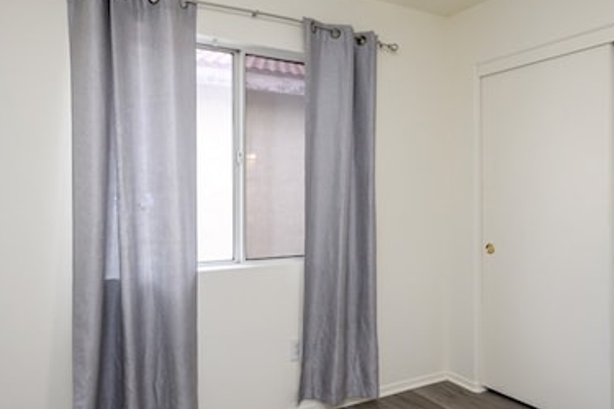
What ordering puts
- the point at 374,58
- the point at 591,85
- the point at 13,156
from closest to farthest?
1. the point at 13,156
2. the point at 591,85
3. the point at 374,58

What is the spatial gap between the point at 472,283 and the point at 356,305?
876 mm

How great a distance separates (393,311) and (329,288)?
2.00 feet

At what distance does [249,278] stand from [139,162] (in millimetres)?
858

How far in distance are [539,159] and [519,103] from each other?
1.24 feet

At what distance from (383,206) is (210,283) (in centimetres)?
123

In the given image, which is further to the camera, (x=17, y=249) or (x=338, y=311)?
(x=338, y=311)

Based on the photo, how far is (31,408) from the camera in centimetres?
212

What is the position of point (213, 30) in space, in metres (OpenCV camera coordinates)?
(-0.49, -0.93, 2.49)

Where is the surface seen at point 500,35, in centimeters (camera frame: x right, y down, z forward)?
(124, -108, 293)

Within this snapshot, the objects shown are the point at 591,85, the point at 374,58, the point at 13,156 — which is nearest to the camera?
the point at 13,156

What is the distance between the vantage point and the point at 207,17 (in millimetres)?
2477

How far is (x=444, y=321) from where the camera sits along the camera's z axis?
3.36 m

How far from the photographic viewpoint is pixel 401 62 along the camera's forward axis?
3.13m

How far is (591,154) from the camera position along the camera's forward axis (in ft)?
8.10

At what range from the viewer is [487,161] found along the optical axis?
10.1 ft

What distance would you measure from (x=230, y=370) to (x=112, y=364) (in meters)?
0.62

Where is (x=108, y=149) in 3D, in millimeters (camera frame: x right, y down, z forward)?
(-909, -255, 2194)

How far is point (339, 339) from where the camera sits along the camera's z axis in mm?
2806

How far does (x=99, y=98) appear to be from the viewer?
2131 millimetres

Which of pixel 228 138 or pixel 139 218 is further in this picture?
pixel 228 138

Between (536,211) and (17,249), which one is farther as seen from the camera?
(536,211)

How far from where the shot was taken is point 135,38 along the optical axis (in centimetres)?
222
